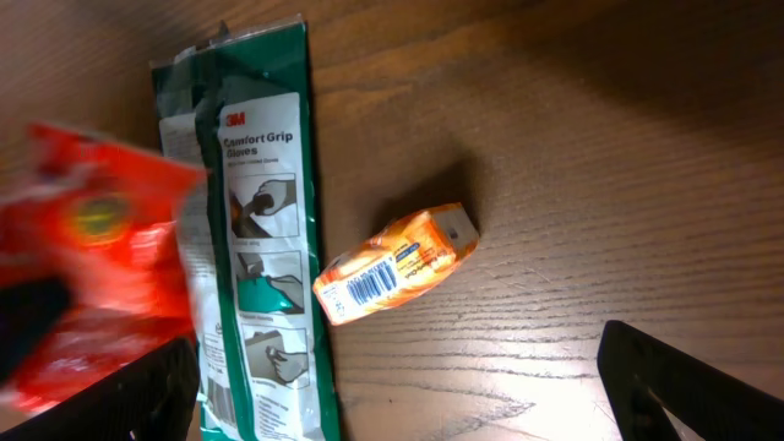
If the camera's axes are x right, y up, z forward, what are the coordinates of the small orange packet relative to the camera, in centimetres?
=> (0.6, -1.9, 17.2)
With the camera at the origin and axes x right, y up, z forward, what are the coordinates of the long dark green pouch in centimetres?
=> (-9.9, 8.6, 25.3)
